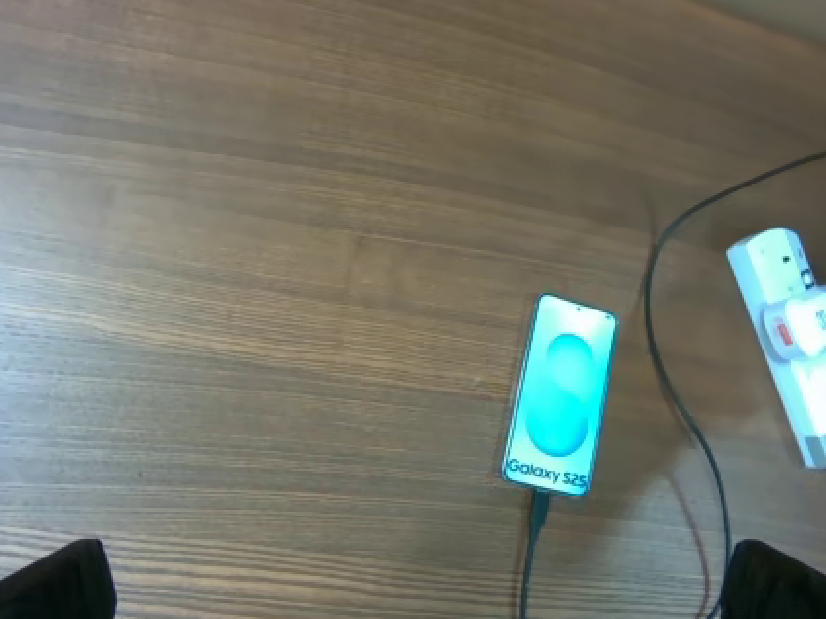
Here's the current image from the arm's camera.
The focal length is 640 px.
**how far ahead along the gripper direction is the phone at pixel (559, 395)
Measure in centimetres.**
34.7 cm

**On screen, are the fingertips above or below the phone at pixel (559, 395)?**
Below

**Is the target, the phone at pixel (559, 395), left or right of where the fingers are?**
Right

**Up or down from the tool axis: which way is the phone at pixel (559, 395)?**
Down

